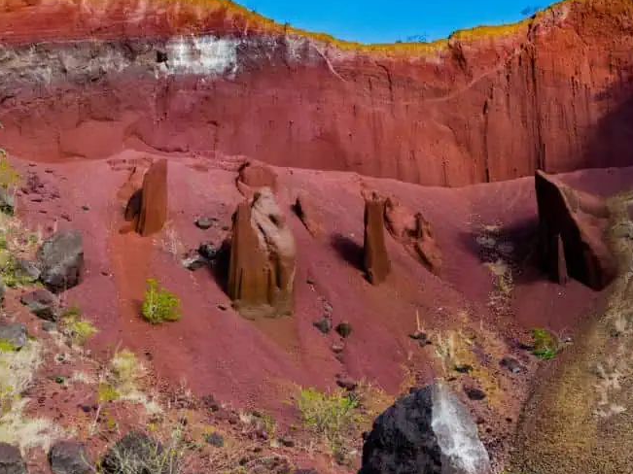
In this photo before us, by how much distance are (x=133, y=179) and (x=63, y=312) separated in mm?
5280

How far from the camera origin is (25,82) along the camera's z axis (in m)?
20.6

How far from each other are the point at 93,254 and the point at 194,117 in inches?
285

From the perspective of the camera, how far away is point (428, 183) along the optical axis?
2424cm

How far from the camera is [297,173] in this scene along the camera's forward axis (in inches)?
874

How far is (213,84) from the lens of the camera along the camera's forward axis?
74.5 feet

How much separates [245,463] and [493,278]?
33.5 ft

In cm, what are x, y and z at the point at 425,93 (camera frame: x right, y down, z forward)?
(362, -473, 2512)

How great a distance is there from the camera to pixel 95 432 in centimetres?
1197

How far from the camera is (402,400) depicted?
30.8 ft

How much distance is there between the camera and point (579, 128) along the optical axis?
79.0 ft

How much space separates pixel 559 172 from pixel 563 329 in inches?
296

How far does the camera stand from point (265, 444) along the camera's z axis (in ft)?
43.0

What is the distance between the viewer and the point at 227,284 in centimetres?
1656

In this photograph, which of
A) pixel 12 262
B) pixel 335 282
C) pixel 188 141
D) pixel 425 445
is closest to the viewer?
pixel 425 445

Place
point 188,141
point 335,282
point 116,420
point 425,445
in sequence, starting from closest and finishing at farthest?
1. point 425,445
2. point 116,420
3. point 335,282
4. point 188,141

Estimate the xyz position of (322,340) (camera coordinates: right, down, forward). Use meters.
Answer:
(0.14, 2.25, 16.40)

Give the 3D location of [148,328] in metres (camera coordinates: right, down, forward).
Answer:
(-3.22, 1.78, 14.76)

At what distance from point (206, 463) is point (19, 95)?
12.6 meters

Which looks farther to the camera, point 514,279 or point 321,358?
point 514,279

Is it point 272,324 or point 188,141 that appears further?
point 188,141

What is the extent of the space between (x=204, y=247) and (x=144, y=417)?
210 inches

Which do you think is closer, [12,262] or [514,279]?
[12,262]
